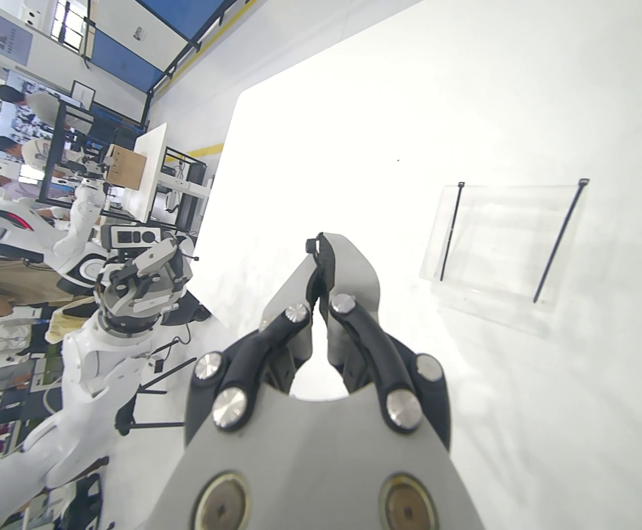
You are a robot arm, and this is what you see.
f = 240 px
The z-distance from the camera to pixel (76, 499) is 322 centimeters.
The estimated depth of pixel (104, 23) from the camera is 269 centimeters.
For pixel (391, 327) versus pixel (315, 348), closer to the camera is pixel (391, 327).
A straight line from pixel (236, 303) to pixel (104, 23) would be 447 centimeters long.
The straight-line distance between pixel (391, 327) and pixel (563, 176) is 21 centimeters.
